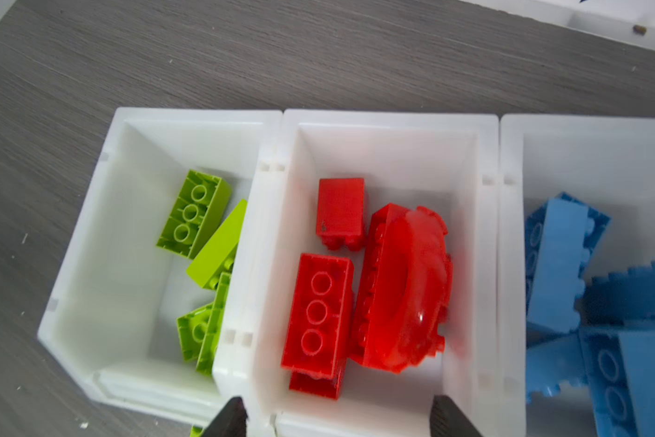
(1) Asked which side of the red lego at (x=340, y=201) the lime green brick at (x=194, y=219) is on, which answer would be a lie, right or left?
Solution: Right
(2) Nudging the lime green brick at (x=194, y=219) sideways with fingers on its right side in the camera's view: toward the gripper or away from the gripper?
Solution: Away from the gripper
